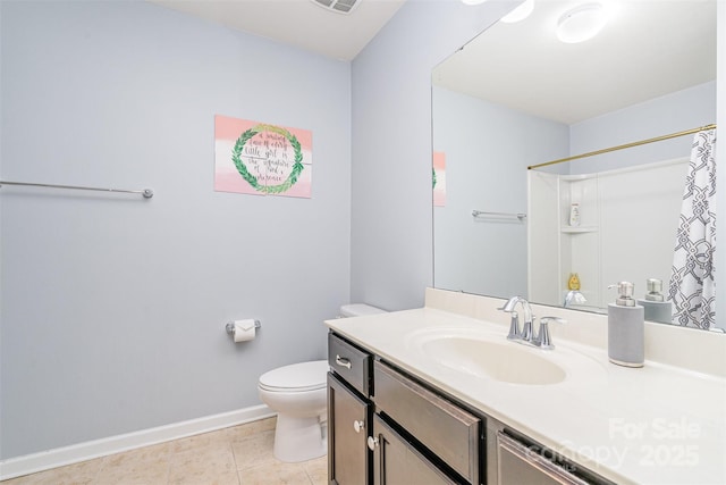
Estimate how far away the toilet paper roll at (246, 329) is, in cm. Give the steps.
Opposite edges: (244, 319), (244, 341)
Physical size ≈ 13.4 cm
Apparent size = 341 - 319 = 22 px
Focal length ≈ 320 px
Depth = focal length · physical size / apparent size = 320 · 13.4 / 22 = 194.9 cm
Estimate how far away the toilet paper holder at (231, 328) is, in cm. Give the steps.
Opposite edges: (225, 329), (261, 325)
Physical size ≈ 21.4 cm
Apparent size = √((261 - 225)² + (329 - 325)²) = 36 px
Depth = focal length · physical size / apparent size = 320 · 21.4 / 36 = 190.2 cm
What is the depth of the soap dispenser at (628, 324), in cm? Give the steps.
Opposite edges: (625, 281), (625, 366)
Physical size ≈ 20.4 cm
Apparent size = 366 - 281 = 85 px
Depth = focal length · physical size / apparent size = 320 · 20.4 / 85 = 76.8 cm
